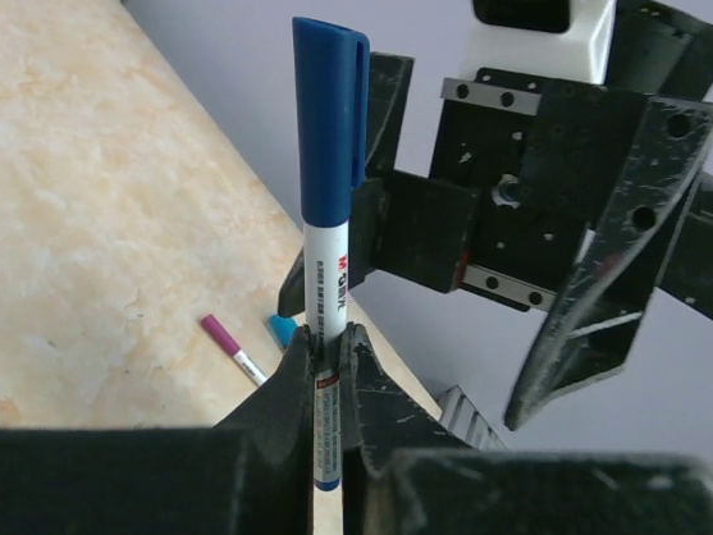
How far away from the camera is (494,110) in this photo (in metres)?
0.24

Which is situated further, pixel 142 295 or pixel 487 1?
pixel 142 295

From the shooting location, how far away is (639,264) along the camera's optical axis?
0.676 ft

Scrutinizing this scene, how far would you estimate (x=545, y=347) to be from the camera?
17.3 centimetres

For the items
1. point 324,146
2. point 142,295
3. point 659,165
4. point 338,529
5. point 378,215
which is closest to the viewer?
point 338,529

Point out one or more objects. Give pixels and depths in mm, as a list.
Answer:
- white pen [325, 279]: 125 mm

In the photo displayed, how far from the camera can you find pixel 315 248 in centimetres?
12.2

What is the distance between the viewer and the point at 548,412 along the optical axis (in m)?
0.73

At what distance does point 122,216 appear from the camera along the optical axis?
0.48 metres

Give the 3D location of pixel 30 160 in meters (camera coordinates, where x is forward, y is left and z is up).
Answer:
(0.440, 0.269, 0.088)

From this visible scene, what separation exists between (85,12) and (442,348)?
2.004 feet

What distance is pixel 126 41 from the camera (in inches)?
25.70

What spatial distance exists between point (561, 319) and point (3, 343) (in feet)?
1.10

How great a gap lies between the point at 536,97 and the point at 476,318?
536mm

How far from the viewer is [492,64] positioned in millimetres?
238

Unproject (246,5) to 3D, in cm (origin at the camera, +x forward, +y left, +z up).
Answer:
(71.3, 14.5, 34.2)

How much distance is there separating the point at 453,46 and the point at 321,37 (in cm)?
60.7

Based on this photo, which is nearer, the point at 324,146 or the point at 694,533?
the point at 694,533
